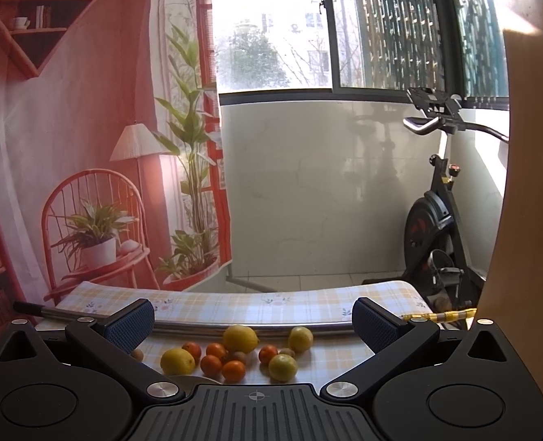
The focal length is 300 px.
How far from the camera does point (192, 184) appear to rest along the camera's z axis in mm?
1267

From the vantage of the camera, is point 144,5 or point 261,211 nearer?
point 144,5

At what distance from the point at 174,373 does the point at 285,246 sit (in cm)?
129.5

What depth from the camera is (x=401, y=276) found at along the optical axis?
1520mm

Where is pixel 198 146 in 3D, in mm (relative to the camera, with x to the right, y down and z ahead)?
(-314, -322, 1267)

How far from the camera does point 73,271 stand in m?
0.836

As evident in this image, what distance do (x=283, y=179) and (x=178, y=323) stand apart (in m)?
1.134

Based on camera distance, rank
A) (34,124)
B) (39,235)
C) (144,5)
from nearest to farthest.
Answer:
(34,124), (39,235), (144,5)

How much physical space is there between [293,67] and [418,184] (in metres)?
0.949

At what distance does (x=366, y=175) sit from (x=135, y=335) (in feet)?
5.293

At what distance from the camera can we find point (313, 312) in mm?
641

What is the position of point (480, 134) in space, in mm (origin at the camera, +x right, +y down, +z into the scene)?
(990, -409, 1151)

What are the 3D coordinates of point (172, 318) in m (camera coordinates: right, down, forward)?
(-0.218, 0.218, 0.630)

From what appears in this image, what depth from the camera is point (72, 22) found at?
2.168 feet

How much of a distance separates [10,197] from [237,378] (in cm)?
77.1

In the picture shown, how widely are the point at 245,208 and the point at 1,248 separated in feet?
3.967

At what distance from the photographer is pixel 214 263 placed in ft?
4.724

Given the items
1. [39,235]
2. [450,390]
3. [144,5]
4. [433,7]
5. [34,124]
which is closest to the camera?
[450,390]

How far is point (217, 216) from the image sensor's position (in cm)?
143.4

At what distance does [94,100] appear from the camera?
819 mm

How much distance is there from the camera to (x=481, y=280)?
85.6 cm
